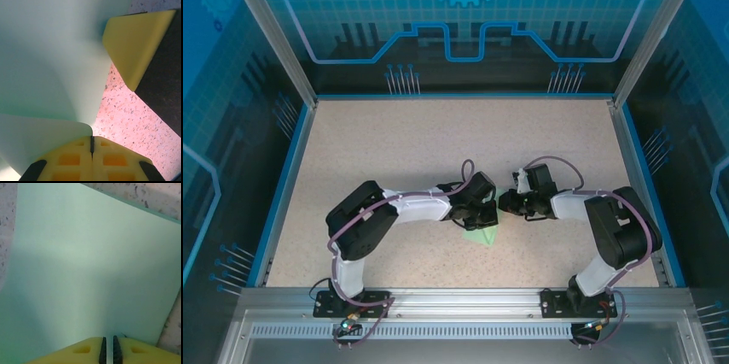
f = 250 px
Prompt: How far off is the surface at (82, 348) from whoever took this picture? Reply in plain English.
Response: Looks like 3.2 in.

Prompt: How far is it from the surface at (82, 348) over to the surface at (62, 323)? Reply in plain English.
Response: They're about 1.5 in apart.

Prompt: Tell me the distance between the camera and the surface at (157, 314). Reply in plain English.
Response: Its depth is about 3.3 in.

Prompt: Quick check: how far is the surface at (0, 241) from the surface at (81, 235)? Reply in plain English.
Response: My estimate is 2.7 in.

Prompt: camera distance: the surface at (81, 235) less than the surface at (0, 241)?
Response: Yes.

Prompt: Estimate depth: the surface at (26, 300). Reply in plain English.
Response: It's roughly 5.4 in from the lens.

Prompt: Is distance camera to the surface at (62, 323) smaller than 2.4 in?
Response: No.

